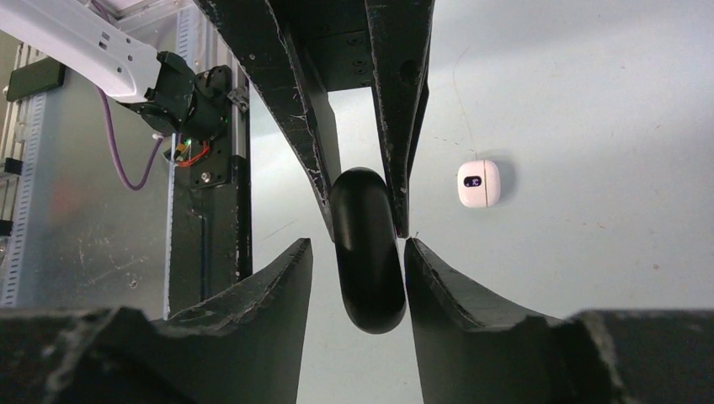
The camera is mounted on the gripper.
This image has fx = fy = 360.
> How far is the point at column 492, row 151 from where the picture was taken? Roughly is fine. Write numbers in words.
Seventeen inches
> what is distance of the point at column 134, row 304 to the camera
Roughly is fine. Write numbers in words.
Twenty-one inches
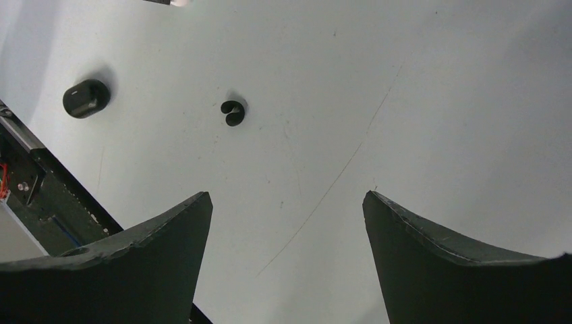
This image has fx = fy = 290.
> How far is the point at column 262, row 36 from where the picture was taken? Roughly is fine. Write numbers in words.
Eleven inches
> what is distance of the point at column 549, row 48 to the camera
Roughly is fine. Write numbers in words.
Eight inches
